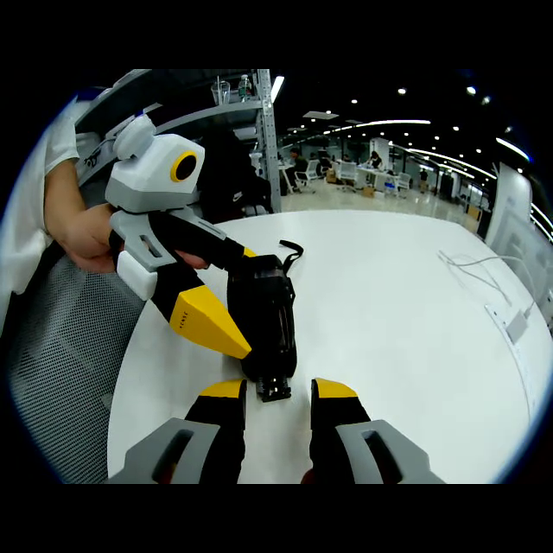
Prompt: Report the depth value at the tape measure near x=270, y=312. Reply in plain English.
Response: Approximately 0.117 meters.

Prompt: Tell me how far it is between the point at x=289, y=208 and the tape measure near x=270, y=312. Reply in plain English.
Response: Best guess: 2.857 meters.

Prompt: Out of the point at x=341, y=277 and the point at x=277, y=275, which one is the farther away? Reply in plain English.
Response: It's the point at x=341, y=277.

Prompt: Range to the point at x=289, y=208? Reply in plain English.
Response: About 2.671 meters from the camera.

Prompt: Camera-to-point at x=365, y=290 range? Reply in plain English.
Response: Somewhere near 0.224 meters.

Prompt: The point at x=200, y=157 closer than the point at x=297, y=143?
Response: yes

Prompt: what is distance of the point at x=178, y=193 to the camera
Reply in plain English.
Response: Roughly 0.112 meters.

